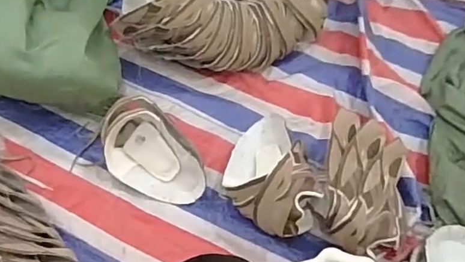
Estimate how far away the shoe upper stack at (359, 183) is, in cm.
92.1
